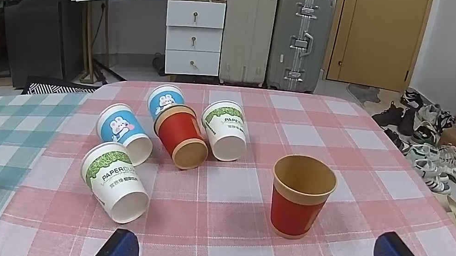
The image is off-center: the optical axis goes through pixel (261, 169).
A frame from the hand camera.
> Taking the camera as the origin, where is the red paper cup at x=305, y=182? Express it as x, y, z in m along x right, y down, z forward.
[0.063, 0.039, 0.351]
